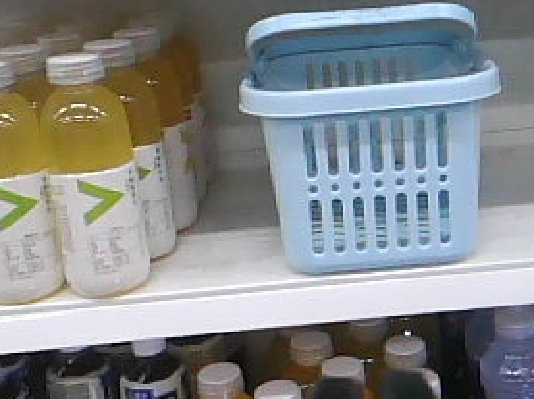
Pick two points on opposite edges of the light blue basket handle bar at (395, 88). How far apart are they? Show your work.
Real size ≈ 19.1 cm
Edge pixels: (239, 100), (499, 81)
Size in pixels = √((499 − 239)² + (100 − 81)²) = 261 px
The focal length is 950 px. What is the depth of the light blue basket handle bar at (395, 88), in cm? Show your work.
Distance from the camera = focal length × real size / size in pixels = 950 × 19.1 / 261 = 69.5 cm
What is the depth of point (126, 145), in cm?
72.6
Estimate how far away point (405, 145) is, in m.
0.71
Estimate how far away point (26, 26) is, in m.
0.94
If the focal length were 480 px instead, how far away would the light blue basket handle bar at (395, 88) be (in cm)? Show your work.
Distance from the camera = focal length × real size / size in pixels = 480 × 19.1 / 261 = 35.1 cm
